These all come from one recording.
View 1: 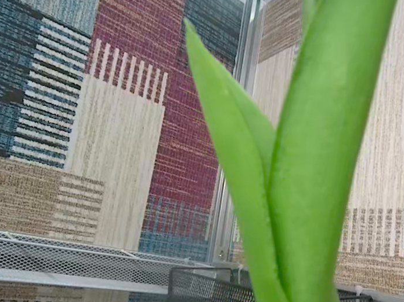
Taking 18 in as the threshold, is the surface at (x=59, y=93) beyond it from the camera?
Yes
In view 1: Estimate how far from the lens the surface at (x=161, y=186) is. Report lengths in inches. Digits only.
30.7
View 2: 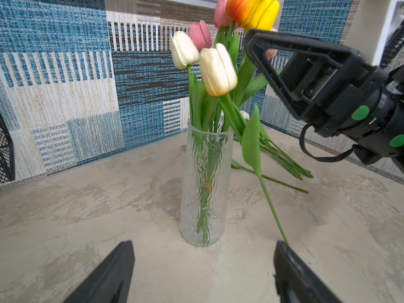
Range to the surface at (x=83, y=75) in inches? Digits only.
18.0
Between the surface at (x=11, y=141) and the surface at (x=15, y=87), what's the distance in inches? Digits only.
4.1
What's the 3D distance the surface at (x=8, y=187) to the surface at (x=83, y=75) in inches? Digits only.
11.0
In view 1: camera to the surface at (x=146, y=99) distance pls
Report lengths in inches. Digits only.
30.8
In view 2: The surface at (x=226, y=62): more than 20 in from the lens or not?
No
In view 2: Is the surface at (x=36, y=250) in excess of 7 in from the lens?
Yes
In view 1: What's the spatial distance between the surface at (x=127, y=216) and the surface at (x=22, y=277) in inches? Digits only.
7.8
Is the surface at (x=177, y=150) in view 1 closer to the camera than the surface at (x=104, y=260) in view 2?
No
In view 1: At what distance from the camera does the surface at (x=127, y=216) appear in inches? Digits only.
29.2
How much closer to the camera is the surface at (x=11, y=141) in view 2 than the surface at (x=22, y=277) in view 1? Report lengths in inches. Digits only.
7.4
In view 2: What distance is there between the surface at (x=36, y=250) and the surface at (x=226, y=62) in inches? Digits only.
15.4
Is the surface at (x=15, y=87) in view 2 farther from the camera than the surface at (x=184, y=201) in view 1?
No
